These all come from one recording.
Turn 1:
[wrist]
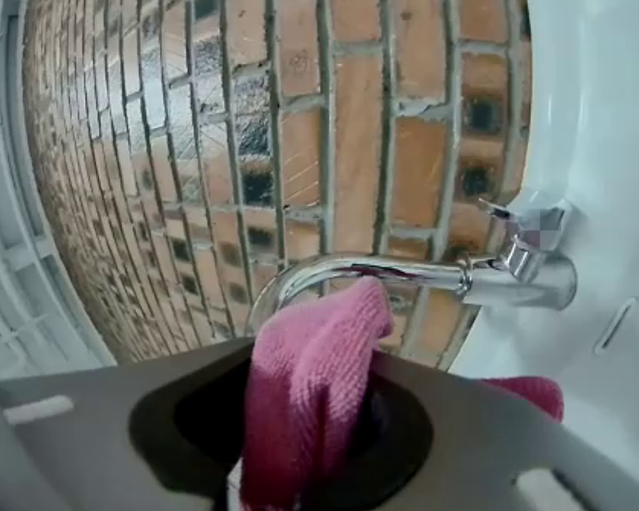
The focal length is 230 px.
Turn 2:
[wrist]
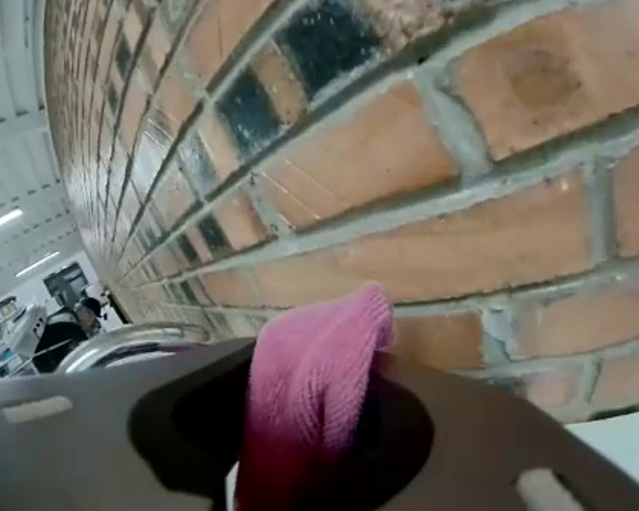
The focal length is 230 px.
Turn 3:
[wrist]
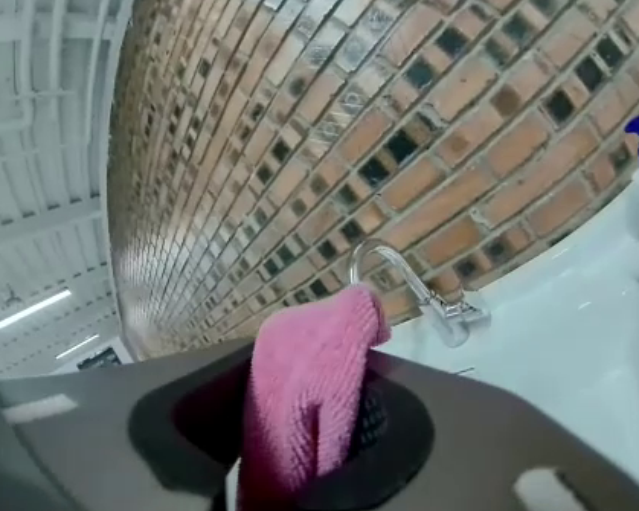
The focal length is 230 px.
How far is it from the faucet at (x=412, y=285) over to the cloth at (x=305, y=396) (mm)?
About 326 mm

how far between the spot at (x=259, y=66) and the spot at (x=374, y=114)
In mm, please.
About 284 mm

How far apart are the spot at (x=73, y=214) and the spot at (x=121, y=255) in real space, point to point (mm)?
About 790 mm

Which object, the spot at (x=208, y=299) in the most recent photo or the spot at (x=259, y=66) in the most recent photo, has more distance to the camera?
The spot at (x=208, y=299) in the most recent photo

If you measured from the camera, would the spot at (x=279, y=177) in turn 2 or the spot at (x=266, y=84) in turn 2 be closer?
The spot at (x=266, y=84) in turn 2

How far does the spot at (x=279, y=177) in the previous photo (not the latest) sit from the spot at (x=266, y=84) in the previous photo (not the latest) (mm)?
About 55 mm

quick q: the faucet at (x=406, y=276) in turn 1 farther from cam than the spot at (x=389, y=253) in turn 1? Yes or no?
No

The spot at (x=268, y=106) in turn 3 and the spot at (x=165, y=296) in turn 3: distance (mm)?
About 1354 mm

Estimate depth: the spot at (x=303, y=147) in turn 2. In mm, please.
About 114 mm

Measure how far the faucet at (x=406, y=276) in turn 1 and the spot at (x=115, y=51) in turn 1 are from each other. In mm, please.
About 548 mm

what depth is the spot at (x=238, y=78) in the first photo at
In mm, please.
About 204 mm

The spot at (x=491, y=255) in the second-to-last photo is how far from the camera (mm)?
About 97 mm

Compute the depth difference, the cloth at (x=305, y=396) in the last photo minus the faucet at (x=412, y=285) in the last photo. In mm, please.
About -287 mm

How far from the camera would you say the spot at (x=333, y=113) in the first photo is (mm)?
About 202 mm

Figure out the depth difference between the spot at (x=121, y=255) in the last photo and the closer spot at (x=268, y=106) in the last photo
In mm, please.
About 1224 mm

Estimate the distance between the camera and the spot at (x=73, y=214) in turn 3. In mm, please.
About 1545 mm

